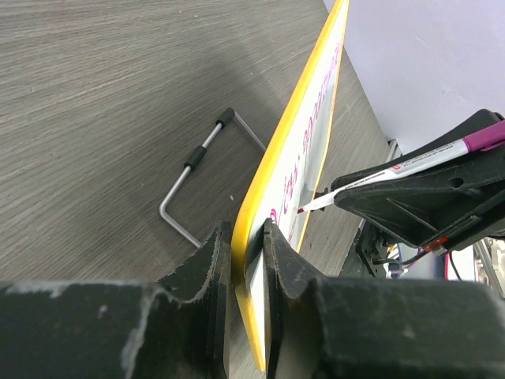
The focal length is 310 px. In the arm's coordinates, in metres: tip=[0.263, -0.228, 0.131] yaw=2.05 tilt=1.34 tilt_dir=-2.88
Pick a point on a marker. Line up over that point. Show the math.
Marker: pixel (488, 138)
Going straight down, the gripper lands at: (137, 259)
Offset right in the picture ≈ 0.127 m
Offset up in the picture ≈ 0.065 m
Picture right, in the arm's axes = (cos(yaw), sin(yaw)) = (cos(2.05), sin(2.05)) = (-0.461, 0.887)
Picture up, in the arm's axes = (-sin(yaw), cos(yaw)) = (-0.887, -0.461)
Move = offset right × picture right + offset up × picture up = 0.127 × (-0.461, 0.887) + 0.065 × (-0.887, -0.461) = (-0.116, 0.083) m
Goal = tip + move = (0.263, -0.228) + (-0.116, 0.083) = (0.147, -0.145) m
Distance to move = √((-0.116)² + 0.083²) = 0.143 m
Already lined up (within 0.02 m)? 0.143 ≥ 0.02, so no
